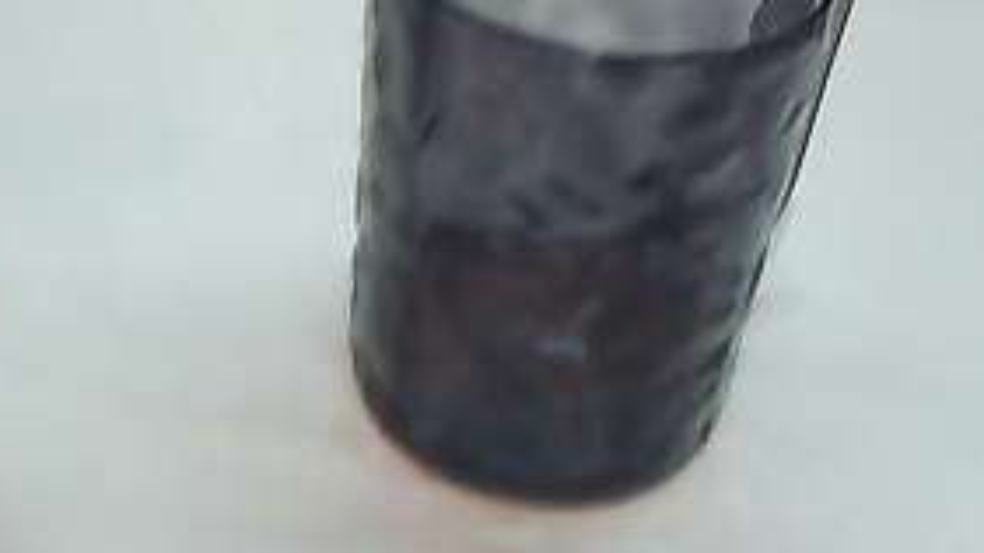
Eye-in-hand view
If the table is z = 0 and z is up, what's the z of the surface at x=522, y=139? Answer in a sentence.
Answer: It's 79 mm up.
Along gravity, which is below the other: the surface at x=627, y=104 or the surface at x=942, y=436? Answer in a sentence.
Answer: The surface at x=942, y=436 is lower.
